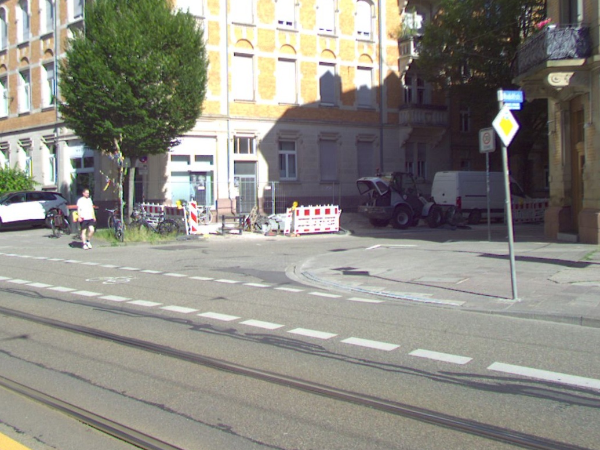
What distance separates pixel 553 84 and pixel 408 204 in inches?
442

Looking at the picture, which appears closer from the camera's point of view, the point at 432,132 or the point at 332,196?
the point at 332,196

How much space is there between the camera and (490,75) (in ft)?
104

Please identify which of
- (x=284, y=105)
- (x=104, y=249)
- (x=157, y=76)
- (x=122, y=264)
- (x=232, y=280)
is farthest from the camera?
(x=284, y=105)

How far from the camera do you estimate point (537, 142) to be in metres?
33.3

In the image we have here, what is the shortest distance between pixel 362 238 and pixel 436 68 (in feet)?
59.8

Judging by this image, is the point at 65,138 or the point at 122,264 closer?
the point at 122,264

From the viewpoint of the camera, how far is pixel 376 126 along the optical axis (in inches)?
1307

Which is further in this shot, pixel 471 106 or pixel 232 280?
pixel 471 106

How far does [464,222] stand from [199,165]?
490 inches

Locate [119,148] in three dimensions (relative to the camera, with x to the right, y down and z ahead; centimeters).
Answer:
(-613, -252, 1896)

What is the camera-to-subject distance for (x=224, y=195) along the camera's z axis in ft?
91.8

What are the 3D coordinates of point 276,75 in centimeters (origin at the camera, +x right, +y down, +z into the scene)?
(-121, -753, 2967)

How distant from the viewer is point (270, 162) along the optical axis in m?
29.5

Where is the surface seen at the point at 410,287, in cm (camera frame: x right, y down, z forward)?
(171, 94, 943)

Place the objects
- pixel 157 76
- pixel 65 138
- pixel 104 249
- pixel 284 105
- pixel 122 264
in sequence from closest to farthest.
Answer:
pixel 122 264, pixel 104 249, pixel 157 76, pixel 65 138, pixel 284 105

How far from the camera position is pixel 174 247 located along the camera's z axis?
56.1 feet

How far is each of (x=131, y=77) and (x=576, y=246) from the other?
13.6 metres

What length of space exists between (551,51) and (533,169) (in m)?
27.6

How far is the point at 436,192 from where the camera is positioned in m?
30.3

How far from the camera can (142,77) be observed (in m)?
18.9

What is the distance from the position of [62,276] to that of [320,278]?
15.7 ft

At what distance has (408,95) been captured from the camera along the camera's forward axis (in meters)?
34.8
